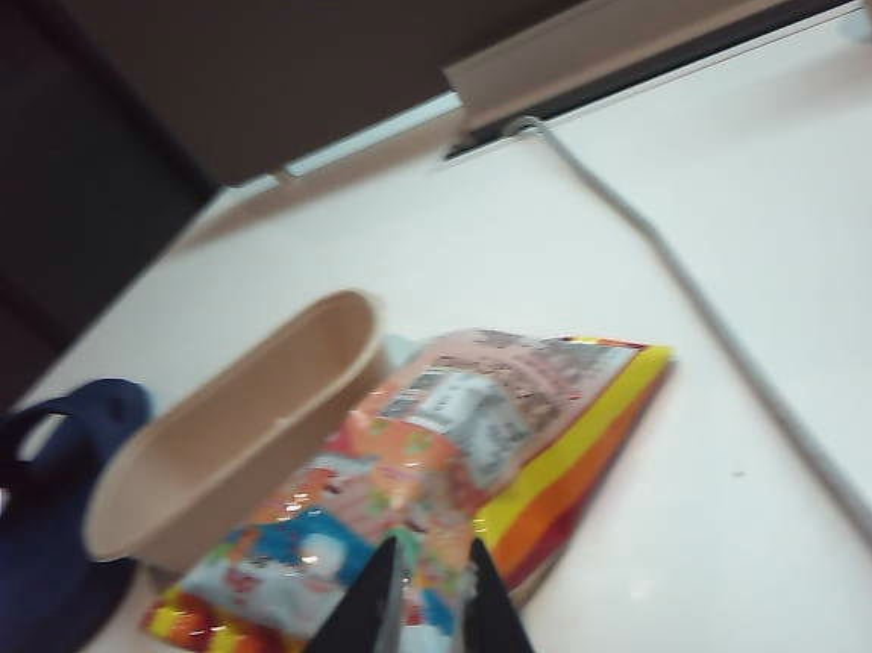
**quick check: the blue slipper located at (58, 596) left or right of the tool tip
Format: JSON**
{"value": "left"}

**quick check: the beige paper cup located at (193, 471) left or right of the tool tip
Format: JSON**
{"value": "left"}

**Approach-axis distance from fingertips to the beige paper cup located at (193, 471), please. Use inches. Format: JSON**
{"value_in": 9.2}

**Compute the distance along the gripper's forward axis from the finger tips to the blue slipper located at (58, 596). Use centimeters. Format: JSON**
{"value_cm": 16.5}

